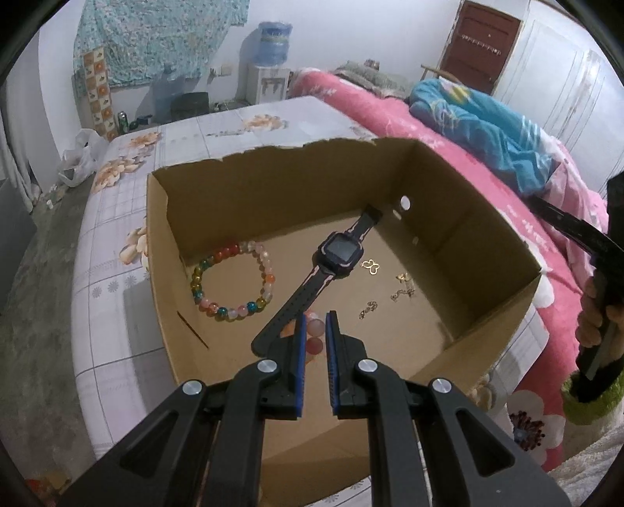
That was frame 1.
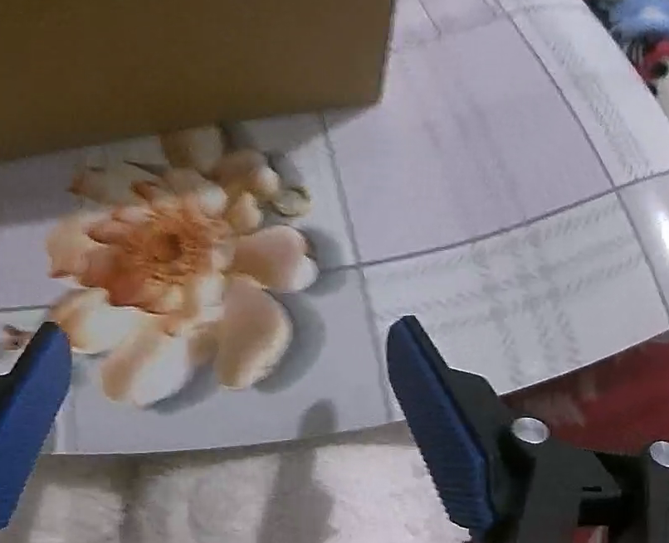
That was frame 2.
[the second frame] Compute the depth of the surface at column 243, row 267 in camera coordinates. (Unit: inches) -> 6.6 inches.
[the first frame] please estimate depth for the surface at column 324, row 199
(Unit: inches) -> 10.3 inches.
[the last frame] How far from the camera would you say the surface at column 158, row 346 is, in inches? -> 6.1 inches.
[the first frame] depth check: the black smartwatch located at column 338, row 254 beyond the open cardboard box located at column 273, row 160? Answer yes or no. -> Yes.
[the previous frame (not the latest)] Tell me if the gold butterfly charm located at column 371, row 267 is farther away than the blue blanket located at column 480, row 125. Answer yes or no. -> No.
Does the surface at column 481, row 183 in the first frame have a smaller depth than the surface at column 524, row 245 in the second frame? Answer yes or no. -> No.
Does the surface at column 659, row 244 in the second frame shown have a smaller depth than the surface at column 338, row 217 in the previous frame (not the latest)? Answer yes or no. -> Yes.
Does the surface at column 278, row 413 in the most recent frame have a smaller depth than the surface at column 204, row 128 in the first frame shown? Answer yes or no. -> Yes.
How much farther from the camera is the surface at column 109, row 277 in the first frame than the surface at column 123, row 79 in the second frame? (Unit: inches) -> 1.6 inches.
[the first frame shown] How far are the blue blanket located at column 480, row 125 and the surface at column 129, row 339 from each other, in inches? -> 33.3 inches.
